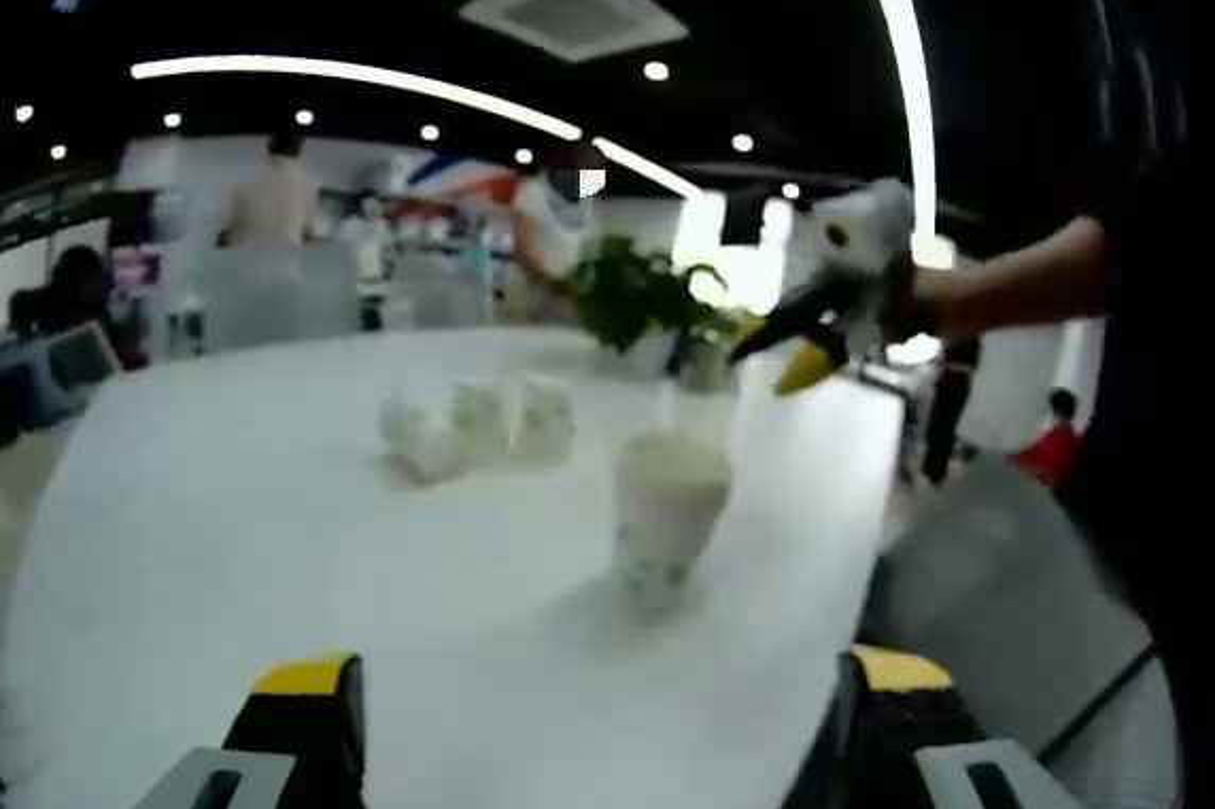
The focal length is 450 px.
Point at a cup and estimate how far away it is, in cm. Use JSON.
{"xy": [674, 480], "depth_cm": 24.7}
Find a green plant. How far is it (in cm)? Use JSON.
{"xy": [631, 294], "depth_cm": 83.0}
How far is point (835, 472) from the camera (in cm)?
60.3
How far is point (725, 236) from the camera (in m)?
2.160
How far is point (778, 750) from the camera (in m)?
0.190
